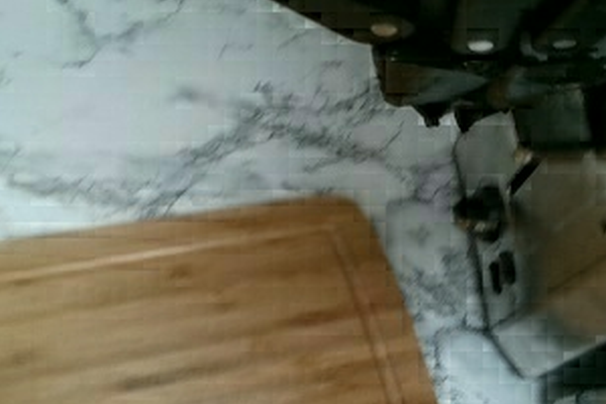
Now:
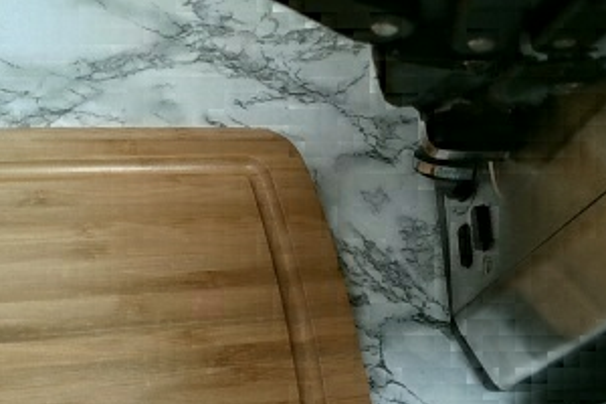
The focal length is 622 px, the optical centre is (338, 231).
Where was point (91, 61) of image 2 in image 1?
[192, 149]
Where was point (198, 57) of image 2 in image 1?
[271, 135]
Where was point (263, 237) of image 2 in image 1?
[344, 281]
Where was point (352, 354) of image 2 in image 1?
[418, 364]
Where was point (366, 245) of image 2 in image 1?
[417, 273]
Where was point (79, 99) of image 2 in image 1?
[189, 182]
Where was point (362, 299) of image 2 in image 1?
[419, 317]
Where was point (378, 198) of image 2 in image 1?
[422, 235]
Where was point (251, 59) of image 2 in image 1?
[311, 130]
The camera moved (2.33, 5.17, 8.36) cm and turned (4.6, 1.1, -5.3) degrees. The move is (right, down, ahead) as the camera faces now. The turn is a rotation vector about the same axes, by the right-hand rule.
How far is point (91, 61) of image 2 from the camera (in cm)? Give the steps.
Same point in image 1: (192, 149)
Lens distortion: small
Without the rotation = (192, 149) rotated by (-4.6, -1.1, 5.3) degrees = (186, 185)
Shift in y = 185 - 61 = 124 px
Pixels from centre = 185 - 231 = -46 px
Depth = (focal length * move down - pixels from centre * move ahead) / shift = (622 * 5.17 - (-46) * 8.36) / 124 = (3215.74 - (-384.56)) / 124 = 3600.3 / 124 = 29.0 cm
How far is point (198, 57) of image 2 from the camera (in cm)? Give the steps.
Same point in image 1: (271, 135)
Lens distortion: small
Without the rotation = (271, 135) rotated by (-4.6, -1.1, 5.3) degrees = (266, 179)
Shift in y = 179 - 57 = 122 px
Pixels from centre = 179 - 231 = -52 px
Depth = (focal length * move down - pixels from centre * move ahead) / shift = (622 * 5.17 - (-52) * 8.36) / 122 = (3215.74 - (-434.72)) / 122 = 3650.46 / 122 = 29.9 cm
